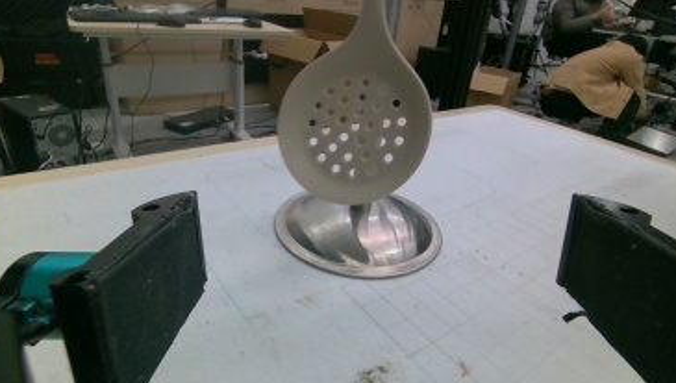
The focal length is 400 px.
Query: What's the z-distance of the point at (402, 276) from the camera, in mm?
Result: 307 millimetres
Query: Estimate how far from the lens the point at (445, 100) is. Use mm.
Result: 1690 millimetres
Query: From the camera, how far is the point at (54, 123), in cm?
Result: 141 centimetres
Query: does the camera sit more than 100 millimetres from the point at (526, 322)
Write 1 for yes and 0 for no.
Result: 1
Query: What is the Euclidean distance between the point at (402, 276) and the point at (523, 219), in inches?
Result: 7 inches
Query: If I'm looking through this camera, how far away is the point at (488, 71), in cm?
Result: 288 centimetres
